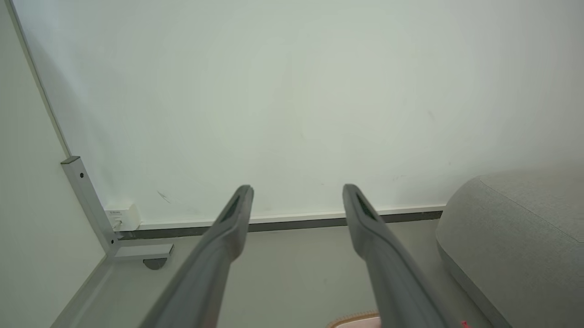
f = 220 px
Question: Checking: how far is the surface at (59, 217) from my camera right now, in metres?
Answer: ~0.49 m.

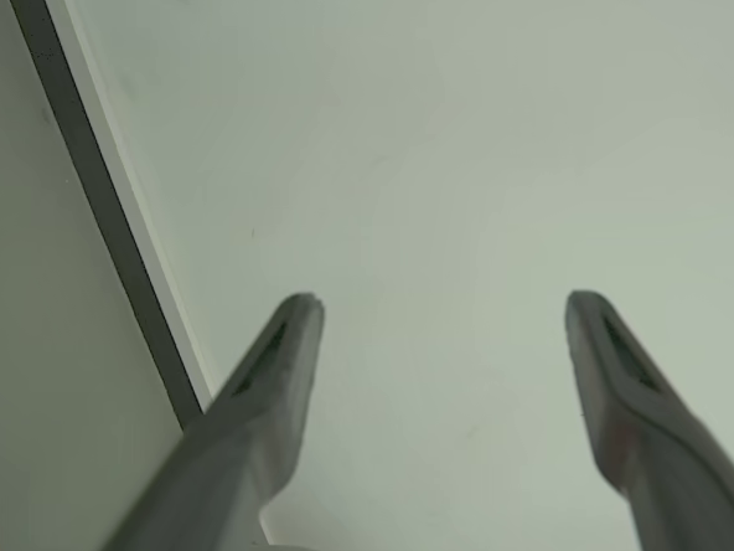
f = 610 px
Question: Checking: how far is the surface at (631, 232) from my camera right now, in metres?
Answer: ~0.70 m.

